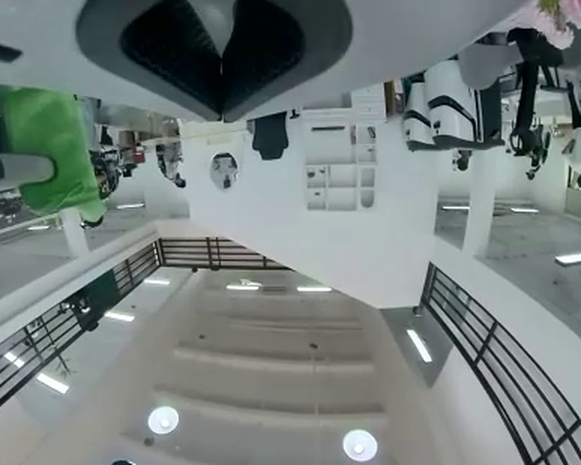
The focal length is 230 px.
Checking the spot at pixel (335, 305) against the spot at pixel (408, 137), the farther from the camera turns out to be the spot at pixel (335, 305).
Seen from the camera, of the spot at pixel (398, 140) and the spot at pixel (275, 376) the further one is the spot at pixel (275, 376).
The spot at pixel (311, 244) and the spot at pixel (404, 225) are 1.4m apart.
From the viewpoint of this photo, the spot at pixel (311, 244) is 3.5m away.
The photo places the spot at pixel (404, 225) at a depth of 3.4m.
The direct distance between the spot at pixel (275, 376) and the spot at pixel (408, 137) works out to 5.6m.
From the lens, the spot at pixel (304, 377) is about 5.2m away.
